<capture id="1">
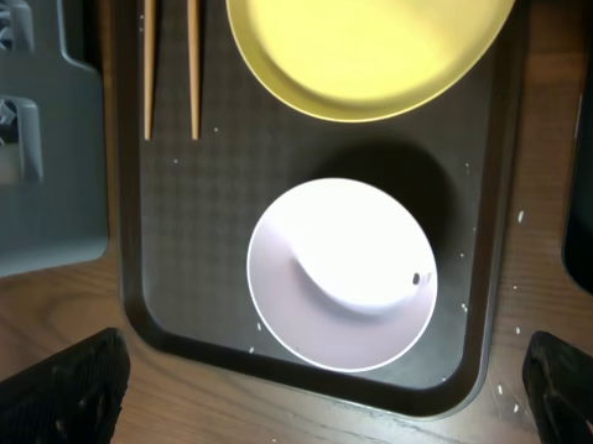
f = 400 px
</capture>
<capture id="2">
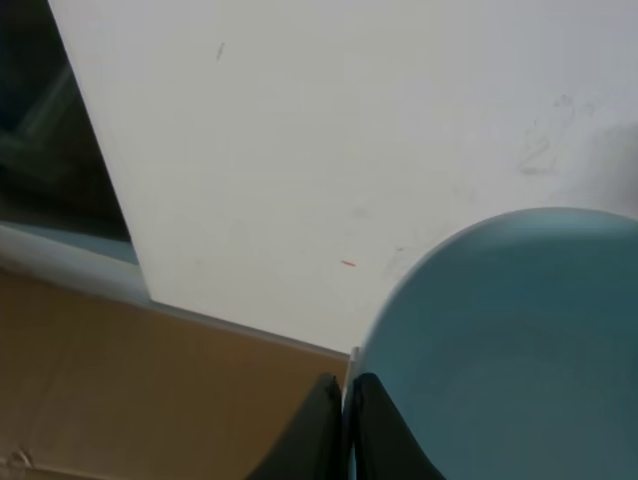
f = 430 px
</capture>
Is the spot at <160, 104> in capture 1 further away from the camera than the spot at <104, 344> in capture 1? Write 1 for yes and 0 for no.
1

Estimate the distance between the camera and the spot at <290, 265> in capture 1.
The distance between the lens and the spot at <290, 265> in capture 1 is 290 millimeters.

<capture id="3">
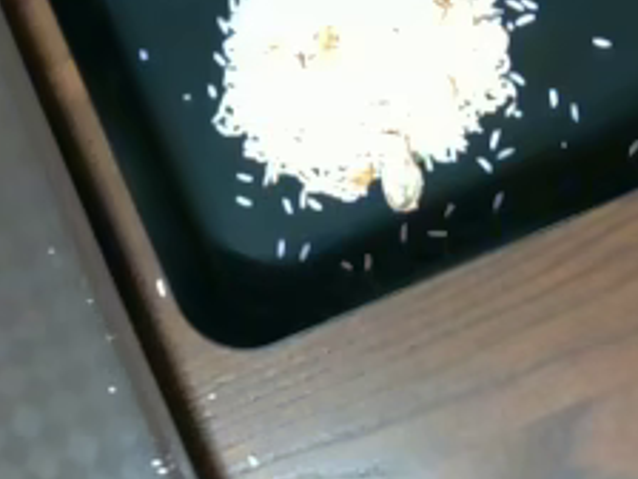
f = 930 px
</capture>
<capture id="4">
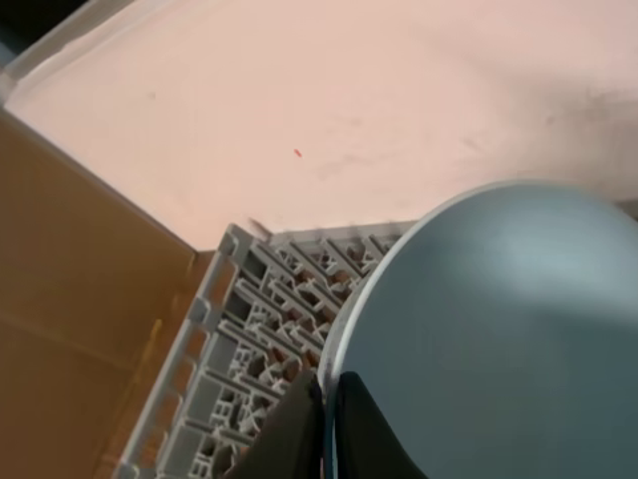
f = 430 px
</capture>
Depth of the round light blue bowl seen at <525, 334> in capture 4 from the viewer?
The distance from the camera to the round light blue bowl seen at <525, 334> in capture 4 is 154 millimeters.

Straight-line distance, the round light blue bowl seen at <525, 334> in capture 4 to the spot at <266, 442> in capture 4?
The estimated distance from the spot at <266, 442> in capture 4 to the round light blue bowl seen at <525, 334> in capture 4 is 123 millimeters.

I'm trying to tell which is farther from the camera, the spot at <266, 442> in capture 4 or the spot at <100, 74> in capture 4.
When the spot at <266, 442> in capture 4 and the spot at <100, 74> in capture 4 are compared by camera distance, the farther is the spot at <100, 74> in capture 4.

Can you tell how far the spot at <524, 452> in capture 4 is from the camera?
The estimated depth of the spot at <524, 452> in capture 4 from the camera is 144 millimeters.

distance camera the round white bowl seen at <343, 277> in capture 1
The camera sees the round white bowl seen at <343, 277> in capture 1 at a depth of 288 millimeters.

